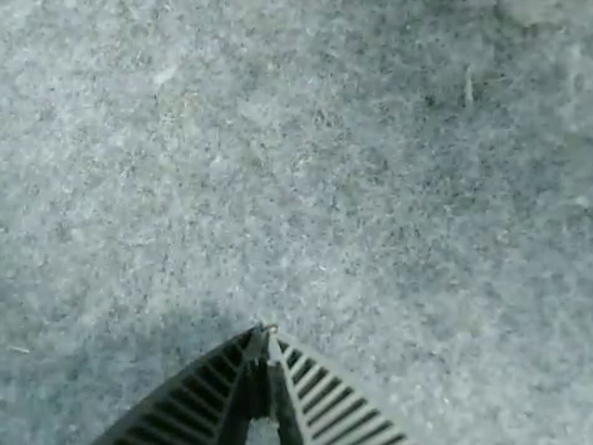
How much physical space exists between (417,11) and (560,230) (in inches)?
2.54

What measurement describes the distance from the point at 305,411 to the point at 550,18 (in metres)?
0.112

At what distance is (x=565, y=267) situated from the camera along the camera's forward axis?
0.131 m

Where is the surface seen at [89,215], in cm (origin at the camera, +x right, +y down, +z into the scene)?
(-5.4, -0.2, 14.9)

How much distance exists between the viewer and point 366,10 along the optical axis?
0.486ft

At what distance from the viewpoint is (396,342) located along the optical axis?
13.3 cm

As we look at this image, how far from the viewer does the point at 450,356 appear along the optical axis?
0.131m

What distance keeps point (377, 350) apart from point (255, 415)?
3.3 cm

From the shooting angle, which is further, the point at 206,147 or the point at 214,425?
the point at 206,147

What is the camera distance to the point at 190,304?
0.141 meters

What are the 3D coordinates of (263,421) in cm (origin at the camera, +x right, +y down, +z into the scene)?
(-0.8, 4.8, 13.3)

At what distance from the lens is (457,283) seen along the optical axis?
134 mm

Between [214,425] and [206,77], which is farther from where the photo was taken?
[206,77]

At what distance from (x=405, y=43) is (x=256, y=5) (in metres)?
0.040

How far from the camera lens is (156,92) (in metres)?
0.152

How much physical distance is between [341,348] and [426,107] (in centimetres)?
6.3

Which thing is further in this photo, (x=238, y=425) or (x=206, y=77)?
(x=206, y=77)

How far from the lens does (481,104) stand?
5.52 inches

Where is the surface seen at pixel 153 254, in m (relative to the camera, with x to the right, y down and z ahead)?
(-0.036, 0.008, 0.144)

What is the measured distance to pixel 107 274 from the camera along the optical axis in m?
0.145

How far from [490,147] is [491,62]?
2.2cm
